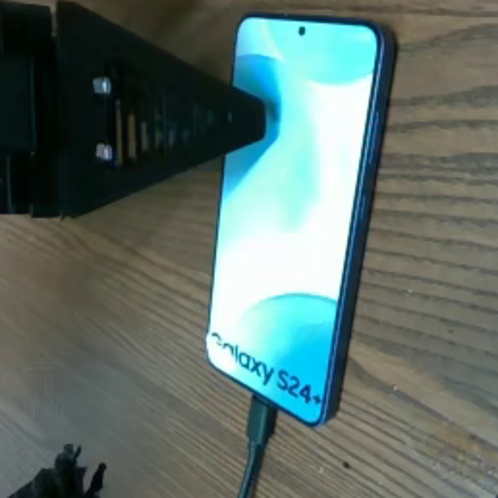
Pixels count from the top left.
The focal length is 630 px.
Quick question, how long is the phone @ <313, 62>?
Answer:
It measures roughly 15 cm.
